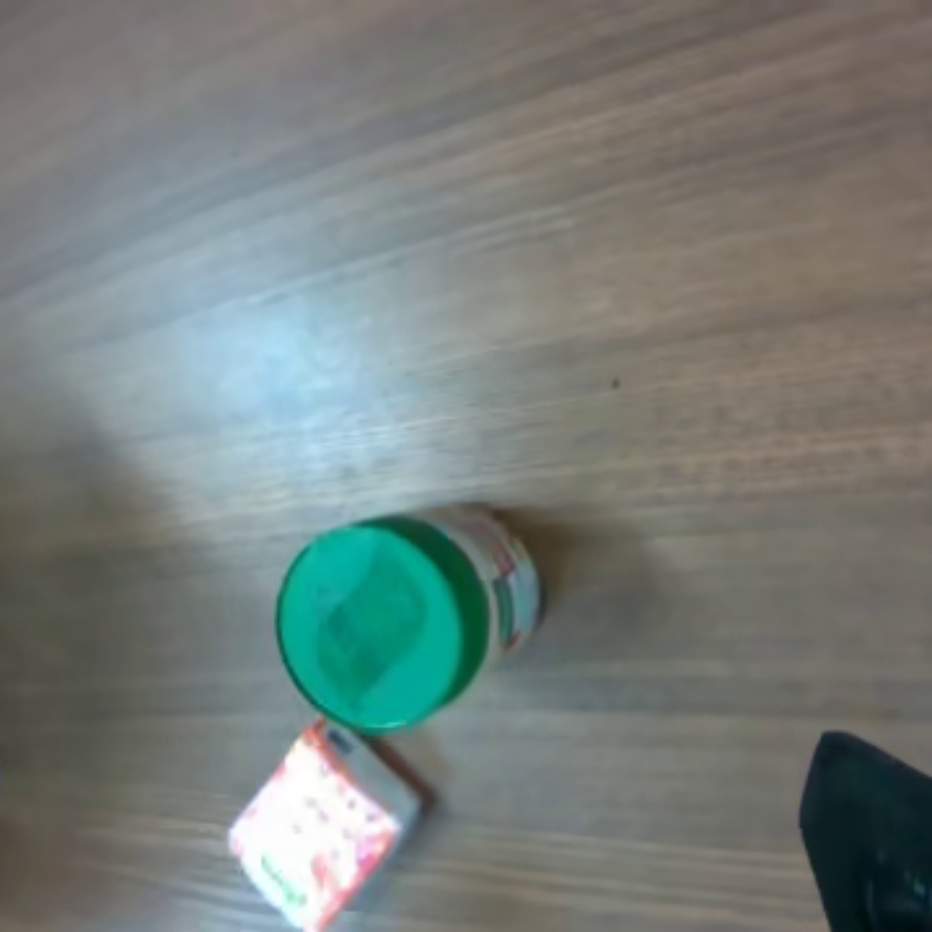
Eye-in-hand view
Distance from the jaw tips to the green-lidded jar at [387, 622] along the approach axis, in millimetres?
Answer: approximately 145 millimeters
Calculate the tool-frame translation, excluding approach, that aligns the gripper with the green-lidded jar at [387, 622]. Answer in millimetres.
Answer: 4 millimeters left / 82 millimeters down
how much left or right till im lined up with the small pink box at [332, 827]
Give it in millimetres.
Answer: 28 millimeters left
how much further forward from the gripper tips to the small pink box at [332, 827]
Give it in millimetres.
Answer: approximately 175 millimeters
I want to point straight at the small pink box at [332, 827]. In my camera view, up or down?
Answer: down
